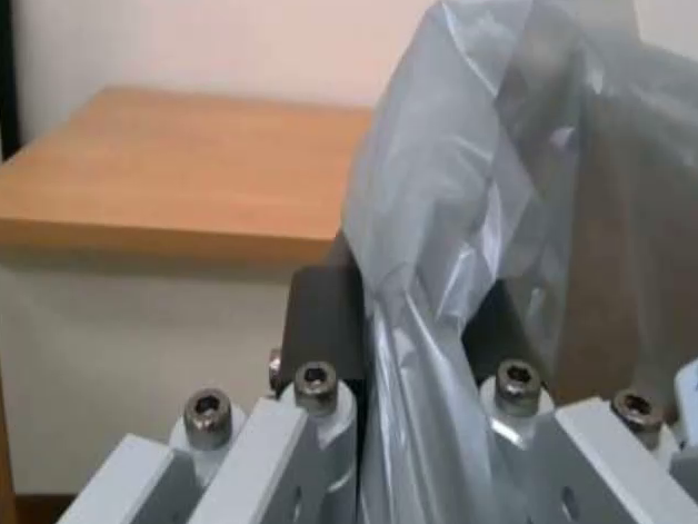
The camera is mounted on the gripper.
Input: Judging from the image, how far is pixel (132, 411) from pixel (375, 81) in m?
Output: 0.411 m
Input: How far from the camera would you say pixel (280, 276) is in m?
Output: 0.341 m
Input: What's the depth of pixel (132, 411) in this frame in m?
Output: 0.359 m
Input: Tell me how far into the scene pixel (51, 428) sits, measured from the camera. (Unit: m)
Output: 0.356 m
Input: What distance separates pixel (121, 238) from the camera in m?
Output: 0.310 m
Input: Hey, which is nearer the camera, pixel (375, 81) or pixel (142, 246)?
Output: pixel (142, 246)
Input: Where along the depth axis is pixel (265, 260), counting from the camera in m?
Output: 0.321 m
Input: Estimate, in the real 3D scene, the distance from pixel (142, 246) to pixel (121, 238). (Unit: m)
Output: 0.012 m
